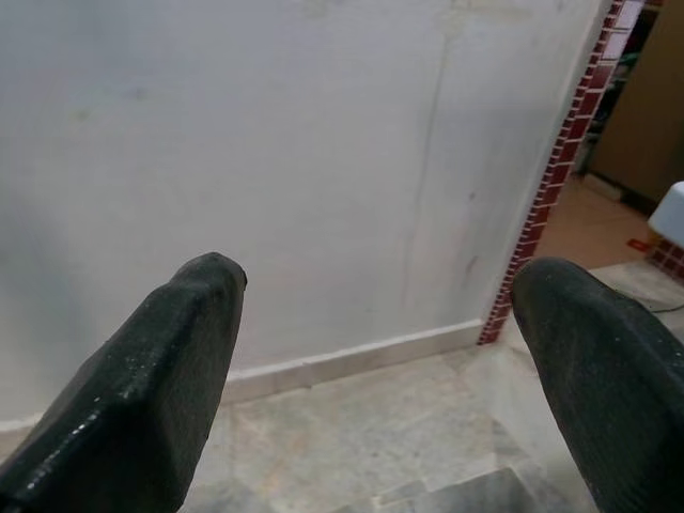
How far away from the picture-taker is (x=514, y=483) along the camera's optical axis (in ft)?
2.880

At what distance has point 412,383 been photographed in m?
1.055

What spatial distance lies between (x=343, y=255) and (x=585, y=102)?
21.52 inches

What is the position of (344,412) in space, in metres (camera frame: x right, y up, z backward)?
(0.004, -0.361, -0.973)

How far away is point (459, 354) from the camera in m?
1.142

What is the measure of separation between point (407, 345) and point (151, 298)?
1039 millimetres

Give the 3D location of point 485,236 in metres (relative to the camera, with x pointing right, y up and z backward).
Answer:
(0.318, 0.033, -0.964)

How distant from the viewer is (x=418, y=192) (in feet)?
2.734

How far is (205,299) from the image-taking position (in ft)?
0.247

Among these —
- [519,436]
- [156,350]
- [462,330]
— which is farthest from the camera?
[462,330]

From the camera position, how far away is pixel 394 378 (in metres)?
1.059

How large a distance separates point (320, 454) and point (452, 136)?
2.243 ft

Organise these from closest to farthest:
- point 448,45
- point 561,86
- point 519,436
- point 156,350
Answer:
point 156,350
point 448,45
point 561,86
point 519,436

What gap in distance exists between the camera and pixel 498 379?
1.087m

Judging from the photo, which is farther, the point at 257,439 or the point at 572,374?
the point at 257,439

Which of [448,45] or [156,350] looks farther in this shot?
[448,45]

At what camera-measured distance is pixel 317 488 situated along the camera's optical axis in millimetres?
835

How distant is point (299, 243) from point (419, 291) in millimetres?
333

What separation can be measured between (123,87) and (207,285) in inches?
22.94

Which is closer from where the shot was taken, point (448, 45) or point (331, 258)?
point (448, 45)

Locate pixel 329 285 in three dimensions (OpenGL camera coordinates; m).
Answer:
(-0.027, -0.070, -0.882)

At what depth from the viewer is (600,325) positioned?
0.232ft

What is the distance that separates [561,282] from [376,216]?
0.748 meters
